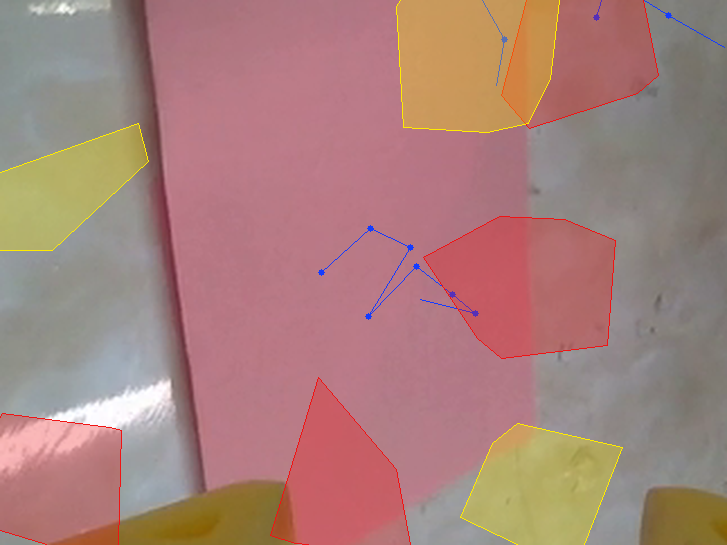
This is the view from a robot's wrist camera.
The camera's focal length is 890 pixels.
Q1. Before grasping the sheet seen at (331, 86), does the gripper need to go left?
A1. Yes

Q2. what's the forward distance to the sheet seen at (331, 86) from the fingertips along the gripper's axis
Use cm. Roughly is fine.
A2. About 10 cm along the axis.

